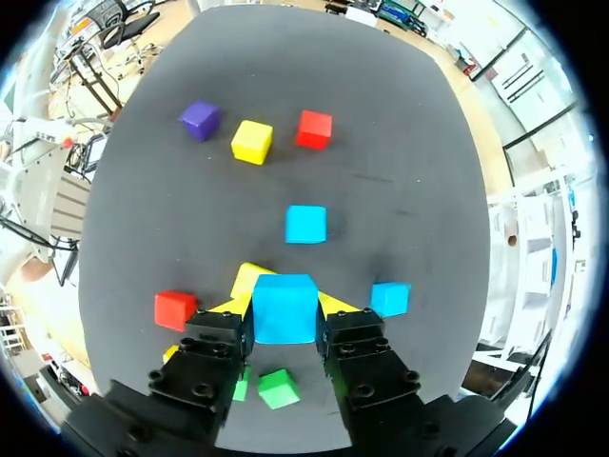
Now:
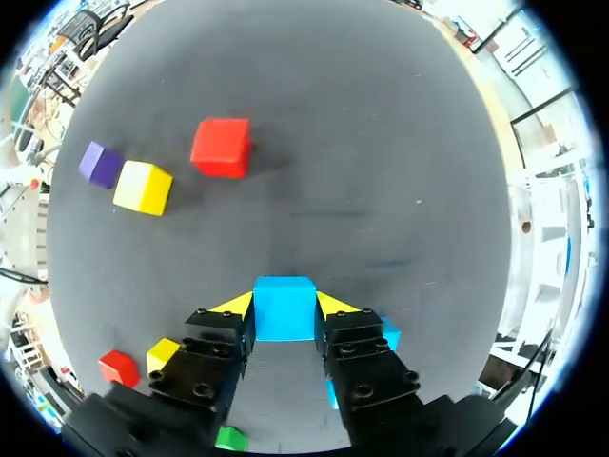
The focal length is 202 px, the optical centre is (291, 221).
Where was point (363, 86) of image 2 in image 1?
[386, 109]
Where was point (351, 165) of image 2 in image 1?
[381, 154]
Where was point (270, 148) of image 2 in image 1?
[336, 136]
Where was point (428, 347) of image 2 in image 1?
[435, 288]
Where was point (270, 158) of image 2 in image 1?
[337, 142]
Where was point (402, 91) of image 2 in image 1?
[409, 114]
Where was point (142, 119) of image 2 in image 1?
[236, 99]
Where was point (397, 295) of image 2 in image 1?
[411, 237]
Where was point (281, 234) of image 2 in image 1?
[345, 186]
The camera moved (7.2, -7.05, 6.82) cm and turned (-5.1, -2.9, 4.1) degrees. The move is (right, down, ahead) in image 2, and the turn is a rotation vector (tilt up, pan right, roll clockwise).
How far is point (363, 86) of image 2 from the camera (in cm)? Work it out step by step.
Same point in image 1: (386, 109)
Lens distortion: too large to triangulate
Depth by eye ≈ 15.0 cm
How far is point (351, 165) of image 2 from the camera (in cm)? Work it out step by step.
Same point in image 1: (381, 154)
Lens distortion: too large to triangulate
Depth by eye ≈ 14.3 cm
